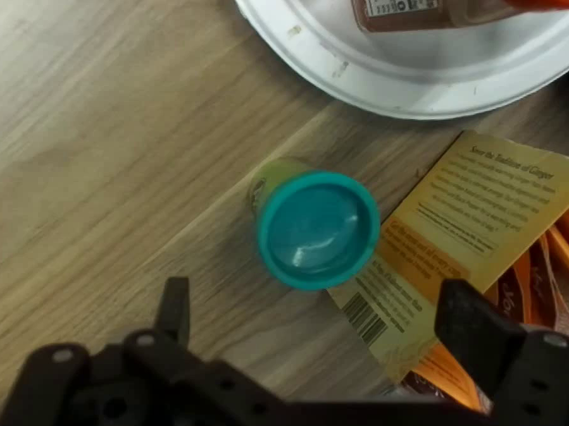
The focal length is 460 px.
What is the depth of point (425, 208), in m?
0.226
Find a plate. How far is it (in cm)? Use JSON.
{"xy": [426, 74], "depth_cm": 20.7}
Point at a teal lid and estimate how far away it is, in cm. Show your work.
Pixel: (319, 217)
Edges: (257, 230), (379, 230)
Apparent size = 379 - 257 = 122 px
Physical size ≈ 5.1 cm
Distance from the camera = focal length * physical size / apparent size = 460 * 5.1 / 122 = 19.2 cm
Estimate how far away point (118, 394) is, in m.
0.111
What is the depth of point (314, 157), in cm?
23.0
